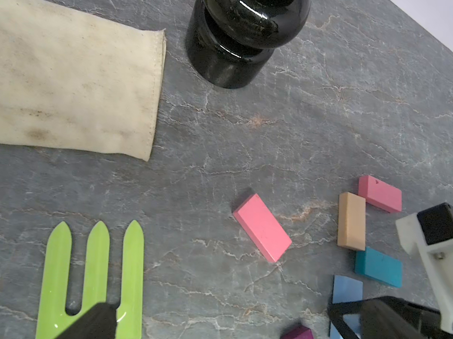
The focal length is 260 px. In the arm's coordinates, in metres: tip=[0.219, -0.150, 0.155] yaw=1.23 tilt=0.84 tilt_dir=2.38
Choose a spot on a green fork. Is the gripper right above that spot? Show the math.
Green fork: pixel (93, 281)
Where the gripper would land: (162, 278)
Offset right in the picture ≈ -0.053 m
Offset up in the picture ≈ -0.001 m
Picture right, in the arm's axes = (cos(yaw), sin(yaw)) = (cos(1.23), sin(1.23)) = (0.334, 0.942)
Picture up, in the arm's axes = (-sin(yaw), cos(yaw)) = (-0.942, 0.334)
Move = offset right * picture right + offset up * picture up = -0.053 * (0.334, 0.942) + (-0.001) * (-0.942, 0.334) = (-0.017, -0.050) m
New position = tip + move = (0.219, -0.150) + (-0.017, -0.050) = (0.202, -0.200) m
Length of the move = sqrt((-0.017)^2 + (-0.050)^2) = 0.053 m
Lined up (within 0.02 m)? 0.053 >= 0.02, so no
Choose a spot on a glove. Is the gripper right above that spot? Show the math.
Glove: pixel (21, 75)
Where the gripper would land: (162, 278)
Offset right in the picture ≈ -0.125 m
Offset up in the picture ≈ 0.149 m
Picture right, in the arm's axes = (cos(yaw), sin(yaw)) = (cos(1.23), sin(1.23)) = (0.334, 0.942)
Picture up, in the arm's axes = (-sin(yaw), cos(yaw)) = (-0.942, 0.334)
Move = offset right * picture right + offset up * picture up = -0.125 * (0.334, 0.942) + 0.149 * (-0.942, 0.334) = (-0.182, -0.068) m
New position = tip + move = (0.219, -0.150) + (-0.182, -0.068) = (0.037, -0.218) m
Length of the move = sqrt((-0.182)^2 + (-0.068)^2) = 0.194 m
Lined up (within 0.02 m)? 0.194 >= 0.02, so no
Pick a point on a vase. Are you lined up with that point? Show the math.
Vase: pixel (244, 24)
Where the gripper would land: (162, 278)
Offset right in the picture ≈ 0.035 m
Offset up in the picture ≈ 0.188 m
Picture right, in the arm's axes = (cos(yaw), sin(yaw)) = (cos(1.23), sin(1.23)) = (0.334, 0.942)
Picture up, in the arm's axes = (-sin(yaw), cos(yaw)) = (-0.942, 0.334)
Move = offset right * picture right + offset up * picture up = 0.035 * (0.334, 0.942) + 0.188 * (-0.942, 0.334) = (-0.165, 0.096) m
New position = tip + move = (0.219, -0.150) + (-0.165, 0.096) = (0.054, -0.054) m
Length of the move = sqrt((-0.165)^2 + 0.096^2) = 0.191 m
Lined up (within 0.02 m)? 0.191 >= 0.02, so no
